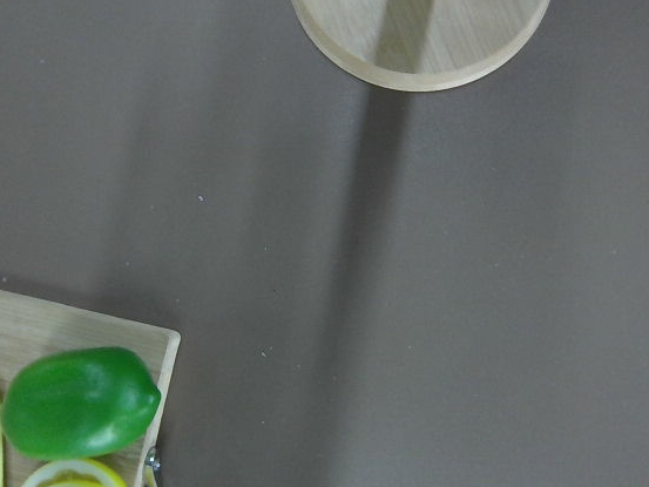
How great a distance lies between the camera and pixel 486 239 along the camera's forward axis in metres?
0.294

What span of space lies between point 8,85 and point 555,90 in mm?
311

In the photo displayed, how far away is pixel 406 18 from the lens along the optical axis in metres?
0.296

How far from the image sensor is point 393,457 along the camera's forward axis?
28.6 cm

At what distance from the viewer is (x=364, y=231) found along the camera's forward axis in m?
0.297

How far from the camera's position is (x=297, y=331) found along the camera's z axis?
11.58 inches

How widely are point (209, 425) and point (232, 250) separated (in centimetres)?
9.5

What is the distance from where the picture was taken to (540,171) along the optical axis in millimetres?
296

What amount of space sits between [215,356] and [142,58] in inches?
6.87

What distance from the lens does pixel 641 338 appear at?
0.285m

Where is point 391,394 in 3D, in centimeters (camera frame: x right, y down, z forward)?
(3.6, 8.1, 28.9)

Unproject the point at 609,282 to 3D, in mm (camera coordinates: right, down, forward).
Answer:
(153, 21, 288)

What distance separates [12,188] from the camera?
12.17 inches

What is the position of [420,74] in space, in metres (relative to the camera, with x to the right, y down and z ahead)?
(0.052, -0.092, 0.294)

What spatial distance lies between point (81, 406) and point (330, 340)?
12.4cm

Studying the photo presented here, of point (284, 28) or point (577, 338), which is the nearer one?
point (577, 338)

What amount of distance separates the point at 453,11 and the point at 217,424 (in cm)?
25.8

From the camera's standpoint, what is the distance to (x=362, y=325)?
0.293m

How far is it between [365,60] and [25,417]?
0.239 meters

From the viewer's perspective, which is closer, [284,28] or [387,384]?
[387,384]
